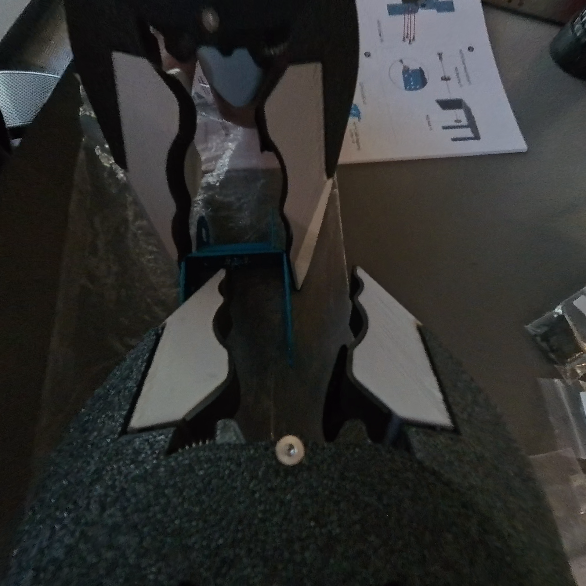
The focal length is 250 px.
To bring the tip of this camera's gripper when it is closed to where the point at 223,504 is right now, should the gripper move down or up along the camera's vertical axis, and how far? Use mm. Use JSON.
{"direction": "down", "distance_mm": 53}

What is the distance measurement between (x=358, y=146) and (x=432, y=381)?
6.96 inches

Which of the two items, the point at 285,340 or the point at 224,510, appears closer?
the point at 224,510

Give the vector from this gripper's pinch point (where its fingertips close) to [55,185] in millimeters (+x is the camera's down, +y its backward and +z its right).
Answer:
(-57, -13, -159)

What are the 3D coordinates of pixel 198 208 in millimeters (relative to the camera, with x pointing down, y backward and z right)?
(-57, -166, -64)

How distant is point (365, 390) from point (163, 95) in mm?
130

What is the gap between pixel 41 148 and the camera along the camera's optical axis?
171 mm

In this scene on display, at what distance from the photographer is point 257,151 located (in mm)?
178

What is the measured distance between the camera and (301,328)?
15.1 centimetres

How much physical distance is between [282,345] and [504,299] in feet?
0.49

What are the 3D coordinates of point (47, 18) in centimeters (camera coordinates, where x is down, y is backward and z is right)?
(-129.1, -115.6, -115.3)

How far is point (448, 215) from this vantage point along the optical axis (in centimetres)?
17.4

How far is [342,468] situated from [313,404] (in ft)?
0.32

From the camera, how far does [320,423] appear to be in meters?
0.14

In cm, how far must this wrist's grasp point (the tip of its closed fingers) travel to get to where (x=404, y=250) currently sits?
7.9

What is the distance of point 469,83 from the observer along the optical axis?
0.20 meters

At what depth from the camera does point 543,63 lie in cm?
21.2

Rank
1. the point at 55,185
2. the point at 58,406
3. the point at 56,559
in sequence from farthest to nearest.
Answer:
the point at 55,185 > the point at 58,406 > the point at 56,559

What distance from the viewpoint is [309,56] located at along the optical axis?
92 millimetres

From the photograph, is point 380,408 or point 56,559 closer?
point 56,559

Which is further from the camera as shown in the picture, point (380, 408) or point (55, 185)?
point (55, 185)

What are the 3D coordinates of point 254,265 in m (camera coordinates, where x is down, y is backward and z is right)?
(-0.018, -0.159, -0.025)

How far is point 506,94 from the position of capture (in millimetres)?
202

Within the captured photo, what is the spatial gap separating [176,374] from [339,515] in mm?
54

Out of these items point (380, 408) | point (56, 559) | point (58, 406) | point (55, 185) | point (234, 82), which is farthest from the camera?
point (55, 185)

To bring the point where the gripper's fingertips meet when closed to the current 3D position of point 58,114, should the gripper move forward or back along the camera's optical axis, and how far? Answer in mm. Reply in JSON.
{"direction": "forward", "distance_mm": 26}
